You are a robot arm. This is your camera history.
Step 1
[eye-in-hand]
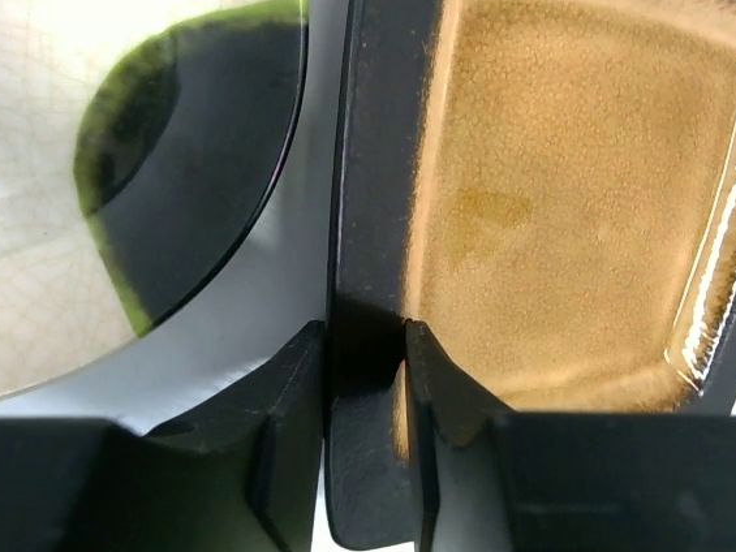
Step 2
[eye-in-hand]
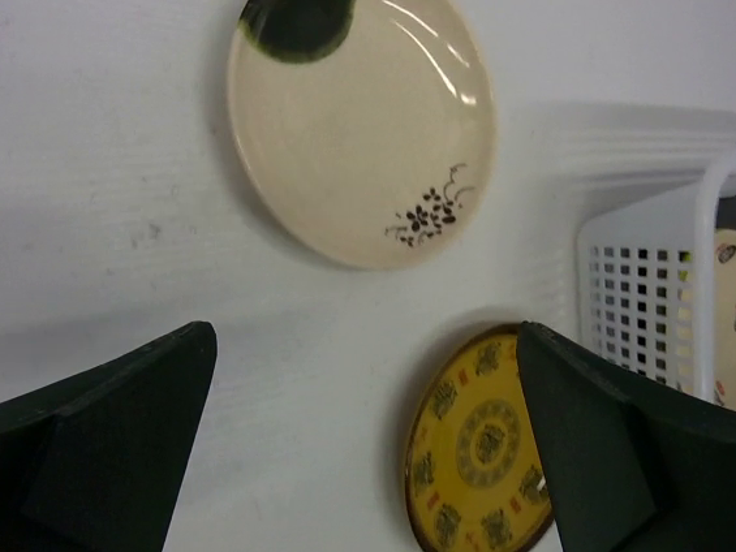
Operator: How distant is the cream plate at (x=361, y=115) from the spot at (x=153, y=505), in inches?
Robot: Around 7.6 inches
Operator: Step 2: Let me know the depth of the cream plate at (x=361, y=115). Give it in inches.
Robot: Around 9.7 inches
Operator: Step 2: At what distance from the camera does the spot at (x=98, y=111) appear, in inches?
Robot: Around 7.4 inches
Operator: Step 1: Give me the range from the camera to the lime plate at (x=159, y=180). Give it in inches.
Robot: Around 4.4 inches
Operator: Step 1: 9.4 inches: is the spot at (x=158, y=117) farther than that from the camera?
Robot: No
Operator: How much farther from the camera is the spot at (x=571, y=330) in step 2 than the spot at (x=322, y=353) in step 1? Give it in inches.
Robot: 8.8 inches
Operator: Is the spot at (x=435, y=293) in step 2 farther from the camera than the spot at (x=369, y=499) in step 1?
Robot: Yes
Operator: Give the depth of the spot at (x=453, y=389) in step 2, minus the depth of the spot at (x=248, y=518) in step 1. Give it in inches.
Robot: 8.8 inches
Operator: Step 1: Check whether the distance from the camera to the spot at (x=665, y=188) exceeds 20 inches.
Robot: No
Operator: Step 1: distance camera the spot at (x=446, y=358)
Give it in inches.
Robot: Around 4.3 inches
